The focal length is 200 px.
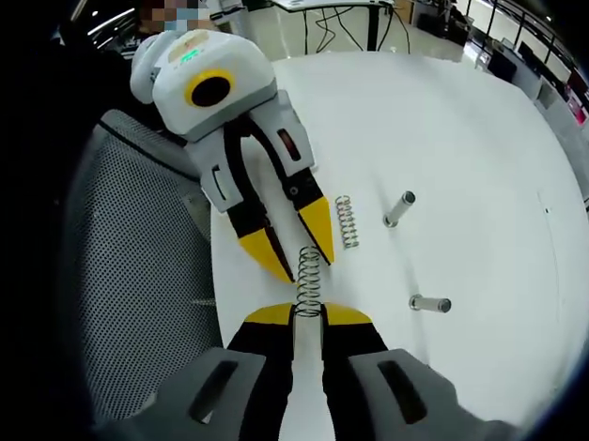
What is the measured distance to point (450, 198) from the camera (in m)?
0.189

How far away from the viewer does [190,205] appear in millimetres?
226

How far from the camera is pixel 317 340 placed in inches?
6.53

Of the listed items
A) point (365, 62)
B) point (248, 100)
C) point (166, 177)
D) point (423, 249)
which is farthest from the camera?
point (365, 62)

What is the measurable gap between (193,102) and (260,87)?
41 millimetres

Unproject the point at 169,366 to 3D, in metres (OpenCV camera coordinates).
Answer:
(-0.139, 0.161, 0.141)

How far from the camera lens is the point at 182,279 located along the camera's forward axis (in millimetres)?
193

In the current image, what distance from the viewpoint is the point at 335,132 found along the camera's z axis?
0.811 ft

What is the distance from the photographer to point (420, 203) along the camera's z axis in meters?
0.195

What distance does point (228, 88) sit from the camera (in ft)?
0.273

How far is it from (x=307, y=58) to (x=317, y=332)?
1.672 feet

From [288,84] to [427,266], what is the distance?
0.362m

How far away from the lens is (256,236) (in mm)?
138

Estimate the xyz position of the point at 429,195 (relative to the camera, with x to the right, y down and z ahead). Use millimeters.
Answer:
(160, -29, 196)

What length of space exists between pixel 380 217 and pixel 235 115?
169 mm

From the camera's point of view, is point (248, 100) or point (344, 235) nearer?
point (248, 100)

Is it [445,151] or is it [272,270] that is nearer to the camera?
[272,270]

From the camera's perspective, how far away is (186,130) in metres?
0.100

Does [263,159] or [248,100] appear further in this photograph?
[263,159]

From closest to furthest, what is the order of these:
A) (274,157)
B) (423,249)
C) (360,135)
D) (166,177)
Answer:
(274,157) < (423,249) < (166,177) < (360,135)

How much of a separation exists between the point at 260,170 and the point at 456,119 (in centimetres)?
34.6

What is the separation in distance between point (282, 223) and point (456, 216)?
0.209 metres

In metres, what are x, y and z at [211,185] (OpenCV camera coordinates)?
(-0.059, -0.025, 0.132)
